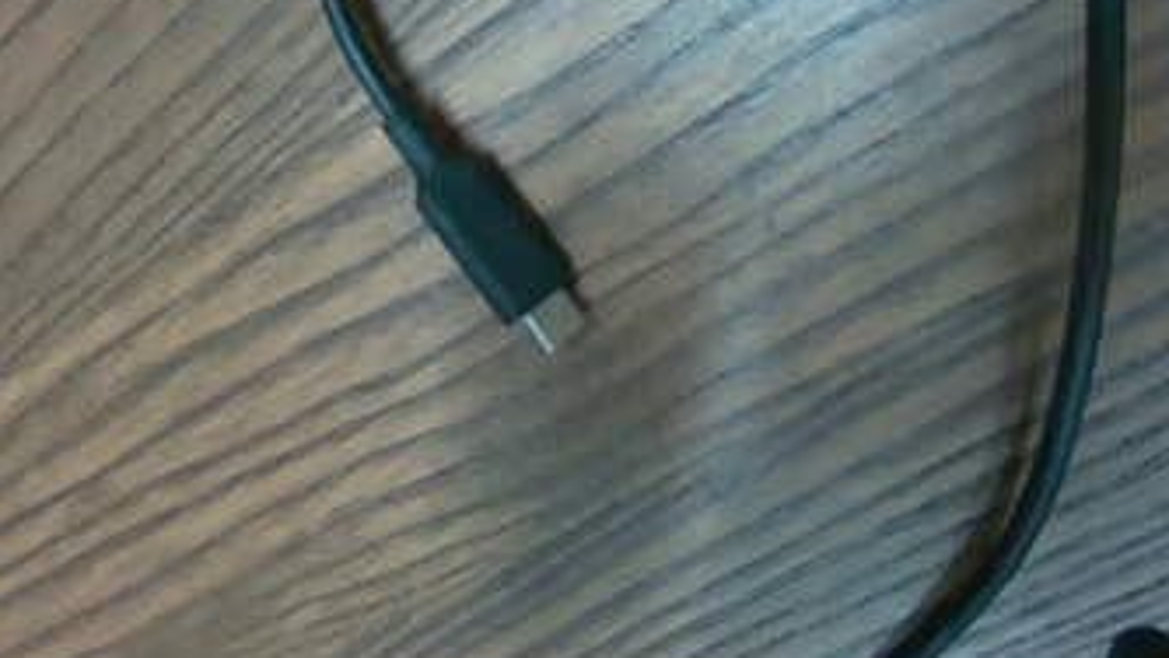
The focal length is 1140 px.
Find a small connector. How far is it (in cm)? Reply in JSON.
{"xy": [481, 218], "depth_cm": 16.6}
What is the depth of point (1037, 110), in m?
0.142
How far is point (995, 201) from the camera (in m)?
0.146
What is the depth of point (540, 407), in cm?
17.4
